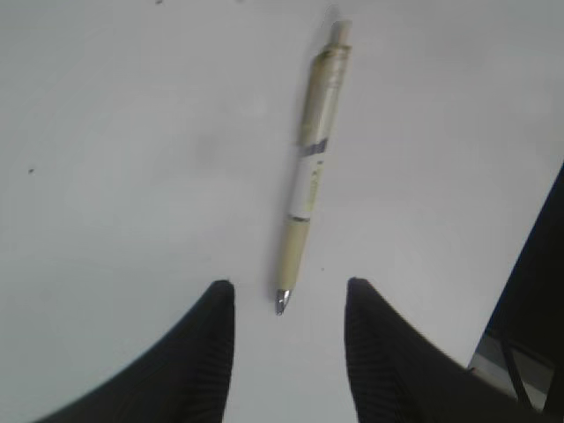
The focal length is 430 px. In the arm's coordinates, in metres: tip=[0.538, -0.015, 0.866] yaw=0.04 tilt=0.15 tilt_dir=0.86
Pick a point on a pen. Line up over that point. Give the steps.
Pen: pixel (328, 68)
Spot straight below the gripper: (266, 207)
Offset right in the picture ≈ 0.028 m
Offset up in the picture ≈ 0.069 m
Picture right, in the arm's axes = (cos(yaw), sin(yaw)) = (cos(0.04), sin(0.04)) = (0.999, 0.040)
Picture up, in the arm's axes = (-sin(yaw), cos(yaw)) = (-0.040, 0.999)
Move = offset right · picture right + offset up · picture up = 0.028 · (0.999, 0.040) + 0.069 · (-0.040, 0.999) = (0.025, 0.070) m
Target = tip + move = (0.538, -0.015) + (0.025, 0.070) = (0.563, 0.055) m
Distance to move = √(0.025² + 0.070²) = 0.074 m
Lined up before the move (within 0.02 m)? 0.074 ≥ 0.02, so no
